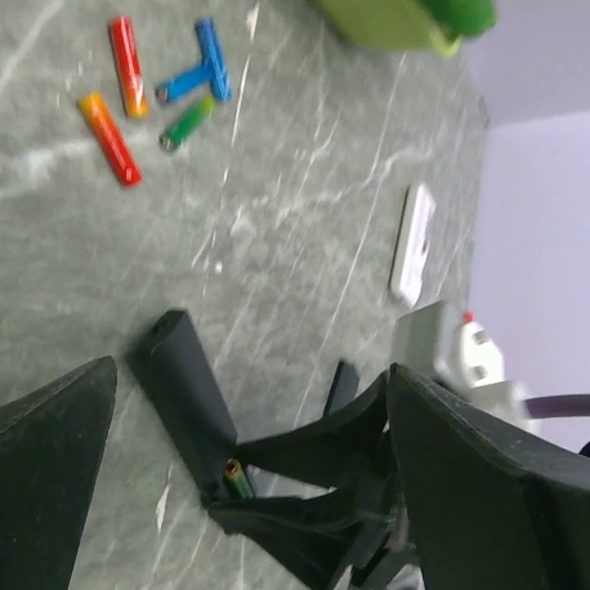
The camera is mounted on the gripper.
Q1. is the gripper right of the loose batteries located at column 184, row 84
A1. yes

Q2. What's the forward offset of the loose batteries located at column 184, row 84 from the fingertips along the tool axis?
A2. 178 mm

